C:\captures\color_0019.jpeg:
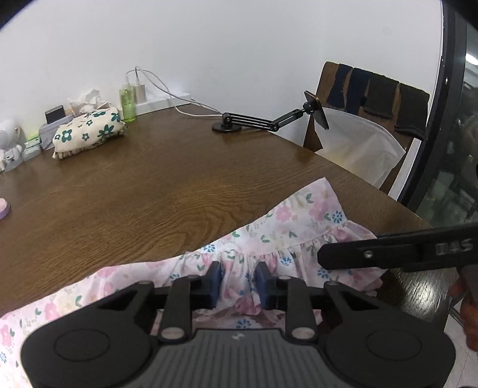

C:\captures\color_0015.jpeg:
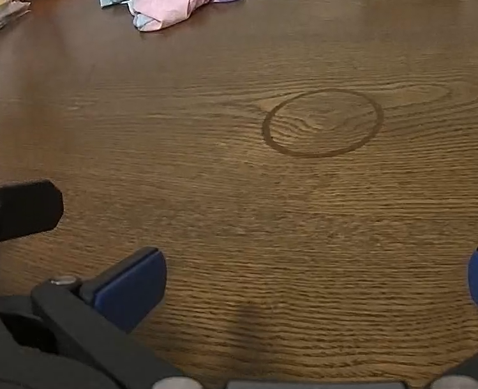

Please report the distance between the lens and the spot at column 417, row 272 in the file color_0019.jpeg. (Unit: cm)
~16.8 cm
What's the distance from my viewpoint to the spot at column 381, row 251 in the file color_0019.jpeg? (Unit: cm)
~10.7 cm
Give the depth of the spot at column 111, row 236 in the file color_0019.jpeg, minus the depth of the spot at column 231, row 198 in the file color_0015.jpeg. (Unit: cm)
-6.8 cm
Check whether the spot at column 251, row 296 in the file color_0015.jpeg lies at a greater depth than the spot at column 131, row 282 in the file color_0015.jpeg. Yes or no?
yes
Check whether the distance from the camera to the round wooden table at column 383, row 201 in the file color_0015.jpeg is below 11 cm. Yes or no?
no
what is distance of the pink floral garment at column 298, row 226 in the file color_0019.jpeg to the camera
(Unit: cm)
~16.3 cm
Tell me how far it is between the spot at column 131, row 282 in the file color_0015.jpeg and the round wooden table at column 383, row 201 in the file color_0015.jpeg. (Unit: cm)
~15.5 cm
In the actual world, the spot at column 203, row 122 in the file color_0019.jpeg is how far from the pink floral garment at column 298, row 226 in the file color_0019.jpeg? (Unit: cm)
~37.8 cm
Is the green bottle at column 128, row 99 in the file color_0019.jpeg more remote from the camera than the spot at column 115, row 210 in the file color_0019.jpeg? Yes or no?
yes
